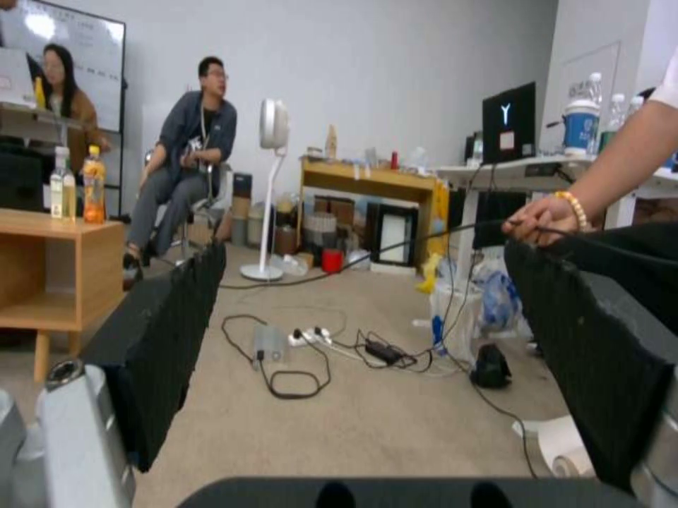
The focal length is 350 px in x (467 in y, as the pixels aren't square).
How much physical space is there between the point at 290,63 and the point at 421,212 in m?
2.00

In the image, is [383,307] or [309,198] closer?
[383,307]

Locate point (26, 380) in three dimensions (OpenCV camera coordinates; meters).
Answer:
(-1.012, 0.308, 1.091)

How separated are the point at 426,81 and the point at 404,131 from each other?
538 mm

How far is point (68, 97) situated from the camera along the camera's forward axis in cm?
268.2

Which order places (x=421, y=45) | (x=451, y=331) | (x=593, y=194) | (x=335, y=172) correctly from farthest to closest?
1. (x=421, y=45)
2. (x=335, y=172)
3. (x=451, y=331)
4. (x=593, y=194)

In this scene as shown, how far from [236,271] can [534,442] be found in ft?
6.90

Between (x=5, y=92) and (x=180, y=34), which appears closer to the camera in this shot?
(x=5, y=92)

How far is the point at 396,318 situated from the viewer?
6.976ft

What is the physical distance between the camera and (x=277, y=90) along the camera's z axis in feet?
13.08

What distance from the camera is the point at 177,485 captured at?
813 mm

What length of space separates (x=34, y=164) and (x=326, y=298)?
1.54 meters

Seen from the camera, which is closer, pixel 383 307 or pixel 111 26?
pixel 383 307

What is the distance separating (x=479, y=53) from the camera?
4.38m

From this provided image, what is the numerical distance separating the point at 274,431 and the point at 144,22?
399.9cm

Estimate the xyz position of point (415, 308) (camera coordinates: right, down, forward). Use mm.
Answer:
(505, 287, 2357)

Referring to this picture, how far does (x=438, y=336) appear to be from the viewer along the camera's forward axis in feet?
5.52

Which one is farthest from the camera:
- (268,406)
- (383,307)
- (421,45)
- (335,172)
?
(421,45)

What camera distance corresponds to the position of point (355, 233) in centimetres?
400.9

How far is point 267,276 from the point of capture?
247.8 cm

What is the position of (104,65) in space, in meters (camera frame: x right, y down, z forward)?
(-2.489, -1.471, 3.572)

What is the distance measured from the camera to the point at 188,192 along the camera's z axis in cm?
239.1

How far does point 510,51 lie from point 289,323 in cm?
424.1
